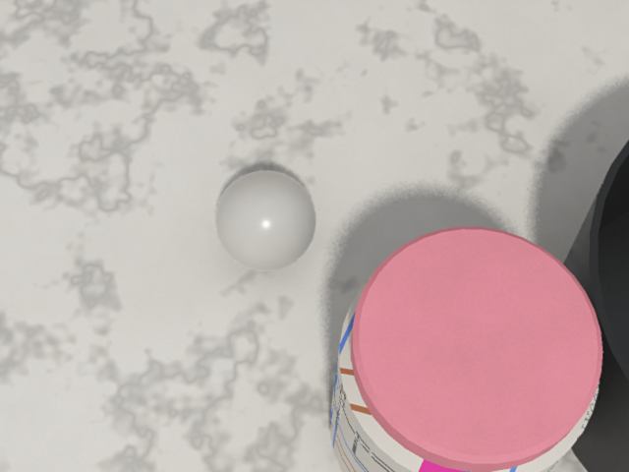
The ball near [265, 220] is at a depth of 46.7 cm.
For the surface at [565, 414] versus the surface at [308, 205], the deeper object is the surface at [308, 205].
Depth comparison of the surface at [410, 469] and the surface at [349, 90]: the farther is the surface at [349, 90].
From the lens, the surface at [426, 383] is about 36.6 cm away.
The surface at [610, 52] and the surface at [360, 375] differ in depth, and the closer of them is the surface at [360, 375].
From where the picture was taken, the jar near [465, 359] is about 37.0 cm away.
